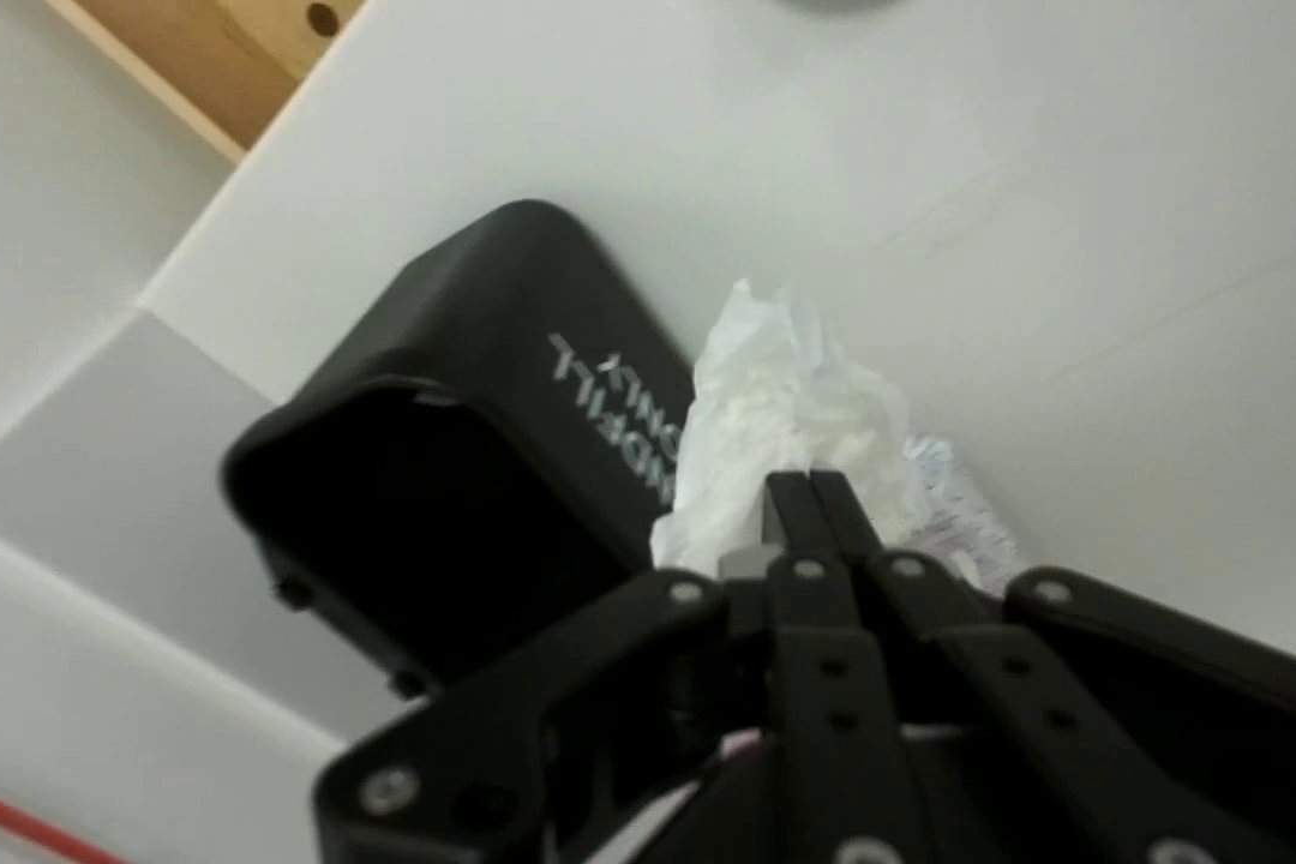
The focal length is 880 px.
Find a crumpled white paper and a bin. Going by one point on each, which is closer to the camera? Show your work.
Crumpled white paper: at (763, 396), depth: about 18.3 cm
Bin: at (517, 301), depth: about 32.2 cm
Compare the depths: 18.3 < 32.2
Closer: crumpled white paper
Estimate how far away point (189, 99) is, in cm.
51.9
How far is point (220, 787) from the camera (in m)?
0.429
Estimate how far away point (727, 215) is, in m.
0.394
